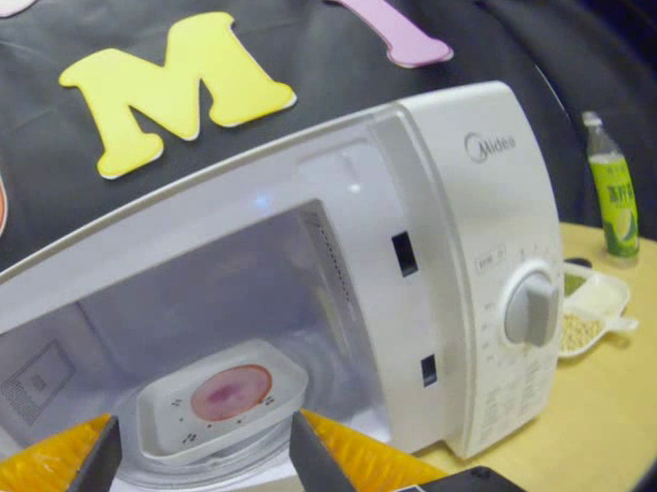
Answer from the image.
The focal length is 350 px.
camera range to the point at (74, 400) ... 27 centimeters
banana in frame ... No
more remote of the point at (122, 182) and the point at (73, 464) ... The point at (122, 182)
